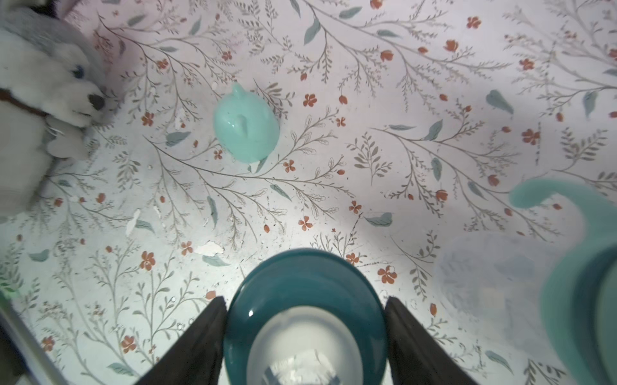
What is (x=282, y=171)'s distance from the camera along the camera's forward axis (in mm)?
244

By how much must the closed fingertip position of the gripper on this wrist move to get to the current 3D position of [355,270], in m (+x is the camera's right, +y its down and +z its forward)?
(0.022, -0.016, 0.002)

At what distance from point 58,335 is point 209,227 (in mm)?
192

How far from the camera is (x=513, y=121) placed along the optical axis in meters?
0.23

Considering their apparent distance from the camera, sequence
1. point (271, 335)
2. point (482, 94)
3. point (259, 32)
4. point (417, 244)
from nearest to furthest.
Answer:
point (271, 335) < point (417, 244) < point (482, 94) < point (259, 32)

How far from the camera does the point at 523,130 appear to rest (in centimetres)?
22.6

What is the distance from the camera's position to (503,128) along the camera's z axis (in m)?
0.23

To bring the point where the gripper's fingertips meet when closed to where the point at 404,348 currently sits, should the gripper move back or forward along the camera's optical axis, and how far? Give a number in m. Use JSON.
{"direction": "back", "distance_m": 0.018}

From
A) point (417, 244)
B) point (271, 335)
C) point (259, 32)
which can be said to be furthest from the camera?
point (259, 32)

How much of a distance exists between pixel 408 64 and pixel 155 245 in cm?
35.0

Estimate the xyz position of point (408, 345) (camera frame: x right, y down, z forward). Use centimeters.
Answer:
(3.5, 5.0, 7.4)

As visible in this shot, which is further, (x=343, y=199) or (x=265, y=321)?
(x=343, y=199)

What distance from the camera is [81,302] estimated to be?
23.6 cm

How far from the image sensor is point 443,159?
0.23 meters

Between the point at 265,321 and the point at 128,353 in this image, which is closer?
the point at 265,321

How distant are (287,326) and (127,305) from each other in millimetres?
248

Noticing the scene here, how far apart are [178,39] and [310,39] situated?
18.3 centimetres

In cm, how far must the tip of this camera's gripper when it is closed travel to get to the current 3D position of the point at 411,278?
15.5

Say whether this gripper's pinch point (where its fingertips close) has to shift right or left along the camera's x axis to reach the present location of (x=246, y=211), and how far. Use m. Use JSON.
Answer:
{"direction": "left", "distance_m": 0.066}

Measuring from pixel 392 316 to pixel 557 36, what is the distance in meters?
0.36

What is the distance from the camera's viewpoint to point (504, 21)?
253 millimetres

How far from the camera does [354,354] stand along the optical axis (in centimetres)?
8.1

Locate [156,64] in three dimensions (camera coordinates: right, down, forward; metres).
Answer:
(-0.203, -0.158, 0.292)

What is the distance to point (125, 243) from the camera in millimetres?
245

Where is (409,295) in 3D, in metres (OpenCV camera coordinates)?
(0.099, 0.095, 0.206)

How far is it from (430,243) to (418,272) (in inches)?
1.14
